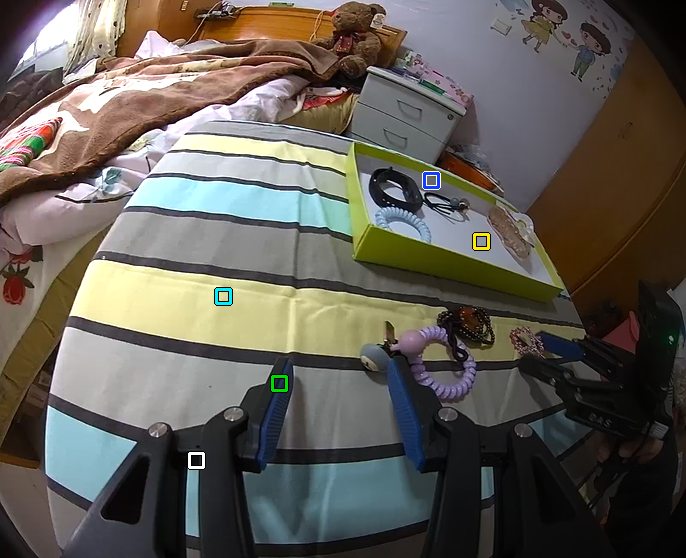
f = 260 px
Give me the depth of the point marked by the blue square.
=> 0.288 meters
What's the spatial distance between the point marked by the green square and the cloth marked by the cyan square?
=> 0.079 meters
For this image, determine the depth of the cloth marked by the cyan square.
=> 0.144 meters
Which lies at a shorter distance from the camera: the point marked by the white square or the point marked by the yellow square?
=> the point marked by the white square
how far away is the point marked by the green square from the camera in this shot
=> 0.089 meters
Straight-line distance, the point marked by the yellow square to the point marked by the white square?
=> 0.324 meters
